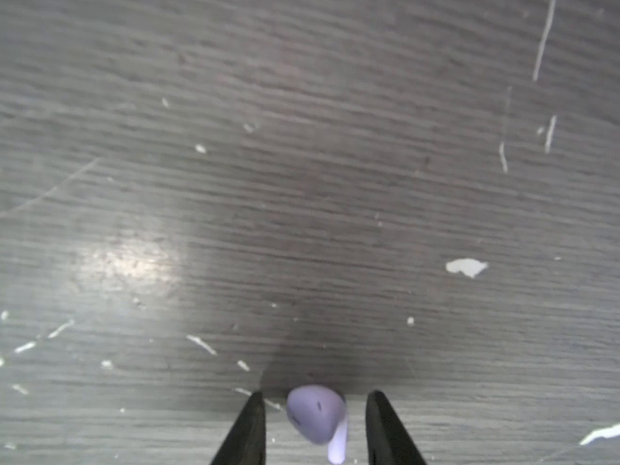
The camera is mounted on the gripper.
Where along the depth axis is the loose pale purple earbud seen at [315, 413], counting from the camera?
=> Roughly 9.4cm
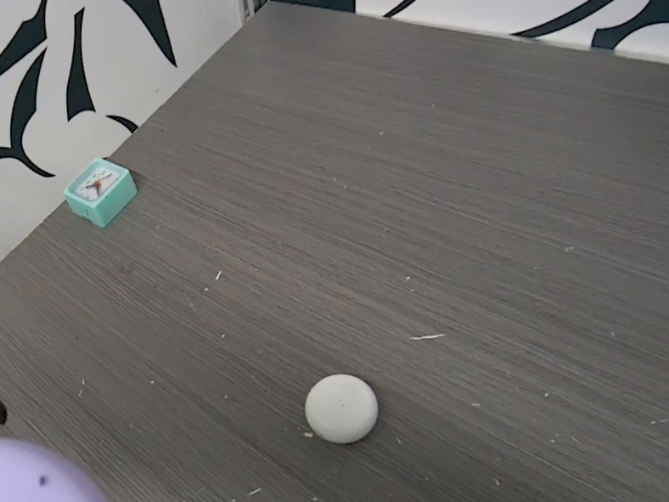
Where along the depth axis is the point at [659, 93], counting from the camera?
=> Roughly 63.8cm
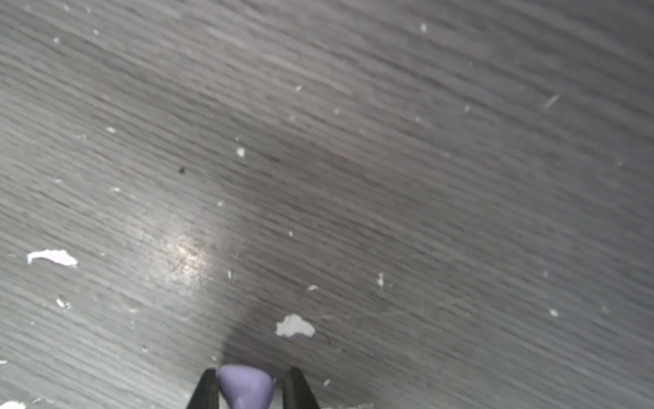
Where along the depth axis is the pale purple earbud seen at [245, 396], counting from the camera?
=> Roughly 9.1cm
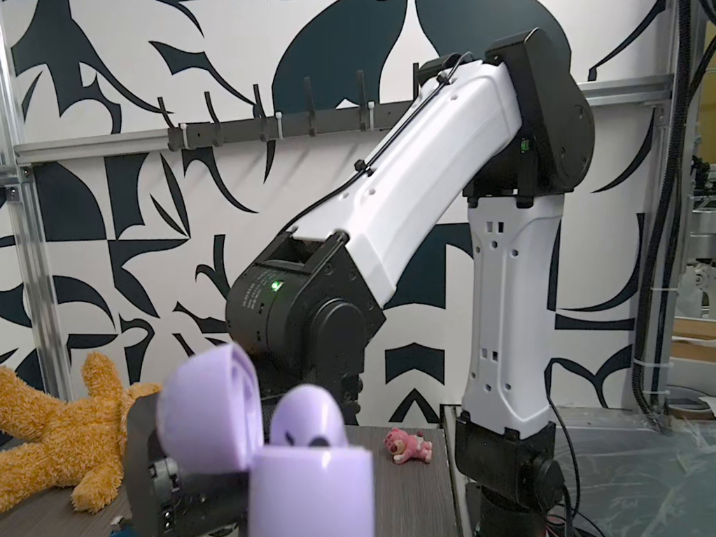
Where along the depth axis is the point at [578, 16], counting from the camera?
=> Roughly 68.6cm
